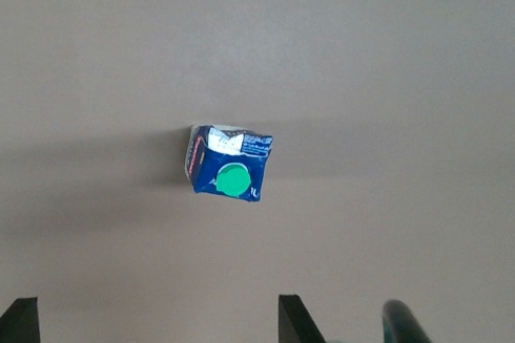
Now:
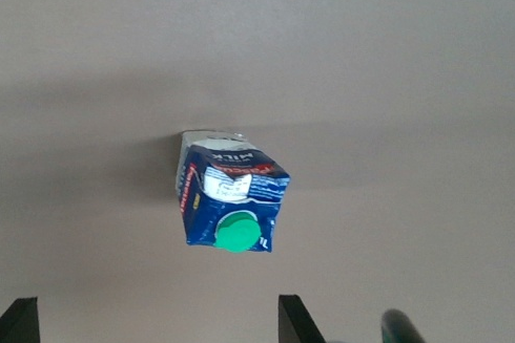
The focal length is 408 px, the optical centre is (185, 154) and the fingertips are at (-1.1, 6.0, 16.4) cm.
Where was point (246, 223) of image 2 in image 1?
[239, 172]
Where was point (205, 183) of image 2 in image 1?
[208, 140]
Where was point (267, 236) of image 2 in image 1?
[256, 186]
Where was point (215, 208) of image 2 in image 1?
[216, 159]
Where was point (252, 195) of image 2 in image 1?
[244, 151]
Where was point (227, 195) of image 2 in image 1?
[225, 148]
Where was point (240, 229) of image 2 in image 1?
[234, 175]
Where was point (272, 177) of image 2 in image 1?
[259, 137]
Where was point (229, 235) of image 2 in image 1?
[226, 180]
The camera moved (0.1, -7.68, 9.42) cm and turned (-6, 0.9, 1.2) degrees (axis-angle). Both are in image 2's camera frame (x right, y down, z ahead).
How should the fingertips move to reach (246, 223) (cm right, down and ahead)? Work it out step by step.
In image 1: (239, 172)
Lens distortion: small
Corrected for the turn = (239, 172) rotated by (6, -0.9, -1.2) degrees = (232, 128)
Parallax in y = 128 - 223 = -95 px
Pixels from centre = 128 - 154 = -26 px
Depth = (focal length × move down - pixels from centre × move ahead) / parallax = (408 × (-7.68) - (-26) × 9.42) / (-95) = (-3133.44 - (-244.92)) / (-95) = -2888.52 / (-95) = 30.4 cm
Right of the camera = (x - centre x) × depth / focal length = (246 - 185) × 30.4 / 408 = 4.5 cm
Down from the camera = (y - centre y) × depth / focal length = (223 - 154) × 30.4 / 408 = 5.1 cm
From the fingertips = (right, down, depth) - fingertips = (4.5, 5.1, 30.4) - (-1.1, 6.0, 16.4) = (5.6, -0.9, 14.0) cm
Between the fingers? no
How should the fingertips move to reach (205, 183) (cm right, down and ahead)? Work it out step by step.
In image 1: (208, 140)
Lens distortion: small
Corrected for the turn = (208, 140) rotated by (6, -0.9, -1.2) degrees = (201, 97)
Parallax in y = 97 - 183 = -86 px
Pixels from centre = 97 - 154 = -57 px
Depth = (focal length × move down - pixels from centre × move ahead) / parallax = (408 × (-7.68) - (-57) × 9.42) / (-86) = (-3133.44 - (-536.94)) / (-86) = -2596.5 / (-86) = 30.2 cm
Right of the camera = (x - centre x) × depth / focal length = (205 - 185) × 30.2 / 408 = 1.5 cm
Down from the camera = (y - centre y) × depth / focal length = (183 - 154) × 30.2 / 408 = 2.1 cm
From the fingertips = (right, down, depth) - fingertips = (1.5, 2.1, 30.2) - (-1.1, 6.0, 16.4) = (2.6, -3.9, 13.8) cm
Between the fingers? no
